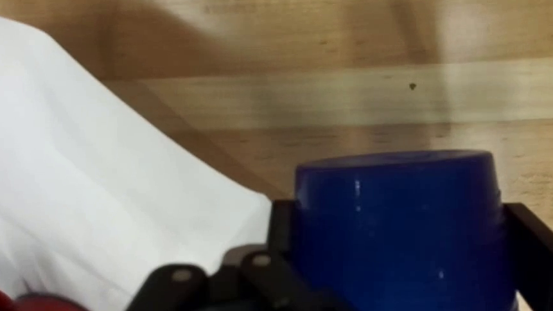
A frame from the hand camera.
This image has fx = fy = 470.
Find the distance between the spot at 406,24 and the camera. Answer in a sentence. The camera is separated from the spot at 406,24 by 195 millimeters.
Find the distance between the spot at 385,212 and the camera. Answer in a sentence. The camera is separated from the spot at 385,212 by 134 millimeters.
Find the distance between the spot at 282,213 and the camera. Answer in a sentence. The camera is separated from the spot at 282,213 by 148 millimeters.
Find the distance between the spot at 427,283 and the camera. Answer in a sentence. The camera is separated from the spot at 427,283 by 130 millimeters.
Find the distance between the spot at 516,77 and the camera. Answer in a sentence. The camera is separated from the spot at 516,77 by 194 millimeters.
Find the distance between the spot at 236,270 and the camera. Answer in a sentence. The camera is separated from the spot at 236,270 by 117 millimeters.
